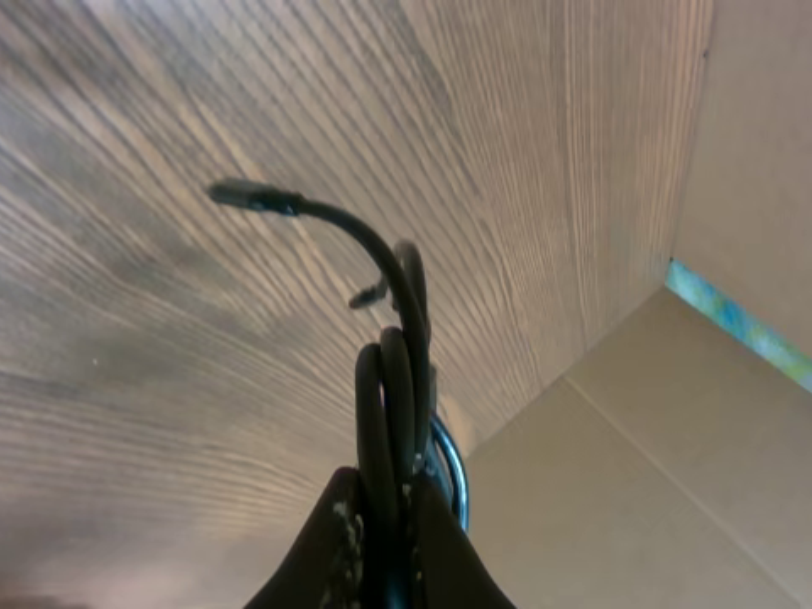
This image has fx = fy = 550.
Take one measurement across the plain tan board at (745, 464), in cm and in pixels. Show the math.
Physical span ≈ 20.7 cm
Endpoints: (710, 512), (801, 390)
Apparent span = √((801 − 710)² + (512 − 390)²) = 152 px
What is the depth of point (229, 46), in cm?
24.4
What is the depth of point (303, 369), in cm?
43.7
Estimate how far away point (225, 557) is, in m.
0.572
